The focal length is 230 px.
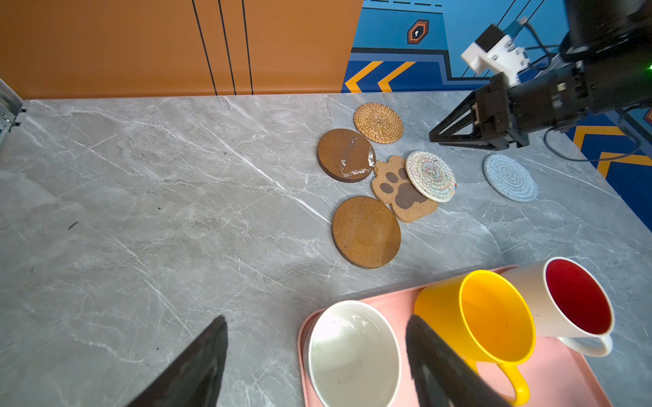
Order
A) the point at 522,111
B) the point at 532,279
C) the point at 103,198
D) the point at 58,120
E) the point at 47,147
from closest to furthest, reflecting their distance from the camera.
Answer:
the point at 522,111, the point at 532,279, the point at 103,198, the point at 47,147, the point at 58,120

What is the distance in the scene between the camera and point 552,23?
518 millimetres

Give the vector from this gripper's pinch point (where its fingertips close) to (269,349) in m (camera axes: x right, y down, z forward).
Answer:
(-0.057, 0.117, 0.179)

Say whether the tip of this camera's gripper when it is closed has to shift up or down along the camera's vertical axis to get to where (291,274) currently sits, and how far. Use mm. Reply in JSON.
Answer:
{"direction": "down", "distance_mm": 46}

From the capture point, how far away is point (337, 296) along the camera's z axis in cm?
31.2

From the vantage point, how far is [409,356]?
94 millimetres

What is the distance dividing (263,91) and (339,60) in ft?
0.57

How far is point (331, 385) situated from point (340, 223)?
0.19m

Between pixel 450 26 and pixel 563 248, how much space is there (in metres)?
0.45

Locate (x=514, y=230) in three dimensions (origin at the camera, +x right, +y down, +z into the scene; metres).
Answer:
(0.352, 0.051, 0.408)

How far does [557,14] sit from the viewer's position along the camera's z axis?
1.645 ft

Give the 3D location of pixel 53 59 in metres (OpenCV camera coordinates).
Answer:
(-0.425, -0.211, 0.365)

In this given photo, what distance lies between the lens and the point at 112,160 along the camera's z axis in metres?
0.35

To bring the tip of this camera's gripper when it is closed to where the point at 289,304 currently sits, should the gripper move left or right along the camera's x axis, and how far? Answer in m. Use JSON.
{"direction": "left", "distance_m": 0.036}

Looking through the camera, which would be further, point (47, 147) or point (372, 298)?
point (47, 147)

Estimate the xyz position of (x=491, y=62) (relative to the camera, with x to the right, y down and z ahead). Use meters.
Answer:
(0.229, -0.169, 0.301)

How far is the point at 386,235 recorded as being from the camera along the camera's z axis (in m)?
0.35

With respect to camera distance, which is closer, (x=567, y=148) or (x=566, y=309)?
(x=566, y=309)

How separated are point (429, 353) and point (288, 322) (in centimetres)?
24.6

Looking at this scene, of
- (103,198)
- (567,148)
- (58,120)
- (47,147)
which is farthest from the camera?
(567,148)

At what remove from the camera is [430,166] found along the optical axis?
432 millimetres

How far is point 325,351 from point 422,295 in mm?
142

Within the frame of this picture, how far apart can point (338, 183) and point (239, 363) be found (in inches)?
10.81

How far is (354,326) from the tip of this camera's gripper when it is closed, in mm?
214

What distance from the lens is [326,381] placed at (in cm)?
25.5

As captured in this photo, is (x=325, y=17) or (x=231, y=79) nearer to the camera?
(x=325, y=17)

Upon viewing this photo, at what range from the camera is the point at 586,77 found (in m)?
0.23
